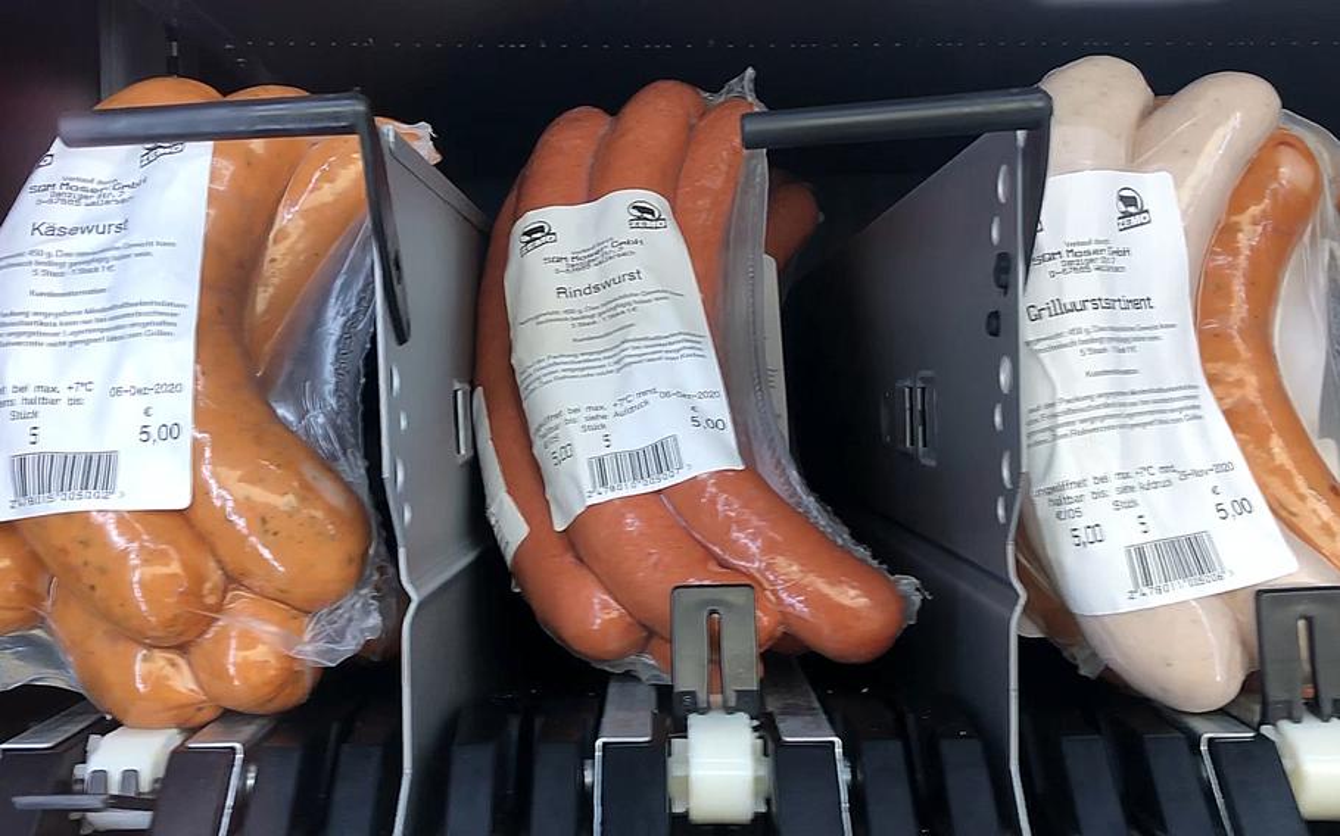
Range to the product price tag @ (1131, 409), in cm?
34.1 cm, roughly.
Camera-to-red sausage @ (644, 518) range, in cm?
Around 35.5 cm.
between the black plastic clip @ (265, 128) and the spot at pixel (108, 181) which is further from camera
The farther one is the spot at pixel (108, 181).
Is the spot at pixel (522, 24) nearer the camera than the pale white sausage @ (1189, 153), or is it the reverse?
The pale white sausage @ (1189, 153) is nearer the lens.
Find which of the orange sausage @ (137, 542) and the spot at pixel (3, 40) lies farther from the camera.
The spot at pixel (3, 40), it's more distant.
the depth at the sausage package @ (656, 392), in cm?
Estimated at 36.3 cm.
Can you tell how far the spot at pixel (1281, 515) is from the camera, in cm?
Roughly 34.3 cm.
